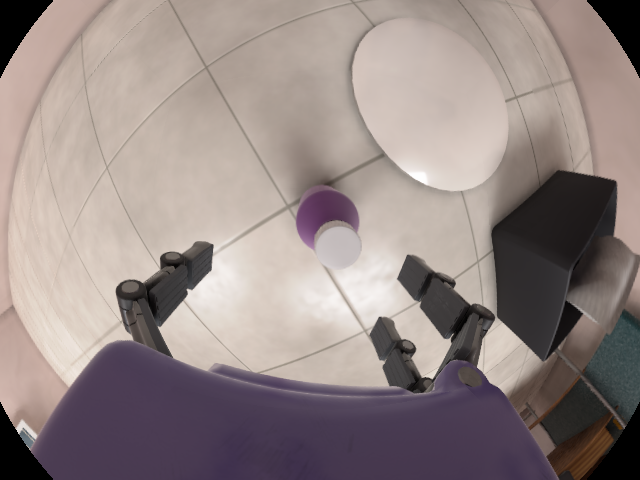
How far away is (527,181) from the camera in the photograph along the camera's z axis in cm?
34.5

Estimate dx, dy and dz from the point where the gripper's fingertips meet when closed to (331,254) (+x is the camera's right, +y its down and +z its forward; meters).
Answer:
(0.020, -0.017, 0.010)

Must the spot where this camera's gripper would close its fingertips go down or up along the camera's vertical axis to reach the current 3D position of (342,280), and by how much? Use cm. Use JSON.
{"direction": "down", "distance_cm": 4.6}

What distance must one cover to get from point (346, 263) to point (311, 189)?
15.8cm

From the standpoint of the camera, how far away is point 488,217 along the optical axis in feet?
1.201

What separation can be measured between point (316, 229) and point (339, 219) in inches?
0.84

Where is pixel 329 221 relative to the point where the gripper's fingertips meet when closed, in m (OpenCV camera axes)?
(0.019, -0.042, 0.021)

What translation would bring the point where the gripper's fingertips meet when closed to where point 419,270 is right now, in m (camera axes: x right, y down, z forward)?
(0.072, -0.009, -0.022)

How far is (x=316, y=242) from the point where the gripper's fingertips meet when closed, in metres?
0.028

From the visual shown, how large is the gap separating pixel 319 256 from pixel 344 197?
88 mm

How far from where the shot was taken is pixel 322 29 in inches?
9.70

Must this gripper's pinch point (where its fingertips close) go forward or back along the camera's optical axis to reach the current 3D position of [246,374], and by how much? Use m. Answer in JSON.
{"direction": "back", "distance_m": 0.110}

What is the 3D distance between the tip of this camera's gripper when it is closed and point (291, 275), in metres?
0.238

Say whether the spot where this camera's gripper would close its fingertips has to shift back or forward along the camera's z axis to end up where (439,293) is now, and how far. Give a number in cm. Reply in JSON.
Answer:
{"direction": "back", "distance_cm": 4.5}

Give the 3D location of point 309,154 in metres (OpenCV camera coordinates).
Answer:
(-0.016, -0.133, 0.317)

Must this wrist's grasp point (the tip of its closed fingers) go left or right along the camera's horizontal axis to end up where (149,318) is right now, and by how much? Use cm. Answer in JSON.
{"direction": "left", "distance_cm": 5.0}

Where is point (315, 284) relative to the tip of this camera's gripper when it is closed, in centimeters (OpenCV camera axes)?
(0.3, 5.3, 24.1)

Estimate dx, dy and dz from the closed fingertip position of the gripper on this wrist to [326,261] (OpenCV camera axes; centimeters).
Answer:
(1.6, -1.2, 1.1)

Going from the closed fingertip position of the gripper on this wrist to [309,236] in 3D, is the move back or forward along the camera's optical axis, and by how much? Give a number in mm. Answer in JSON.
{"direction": "forward", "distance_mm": 55}

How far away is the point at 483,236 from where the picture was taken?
0.379m
